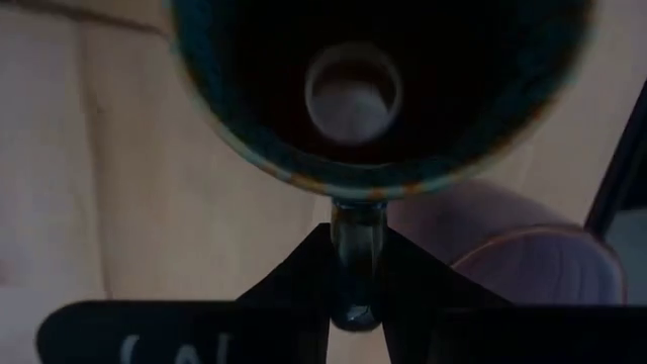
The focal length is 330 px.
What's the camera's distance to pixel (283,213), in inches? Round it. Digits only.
8
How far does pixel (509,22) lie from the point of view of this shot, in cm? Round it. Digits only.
9
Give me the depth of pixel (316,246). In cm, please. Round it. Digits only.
9
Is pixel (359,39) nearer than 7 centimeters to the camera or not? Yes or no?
No
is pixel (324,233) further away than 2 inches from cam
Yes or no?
Yes
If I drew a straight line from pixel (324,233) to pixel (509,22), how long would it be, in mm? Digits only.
78
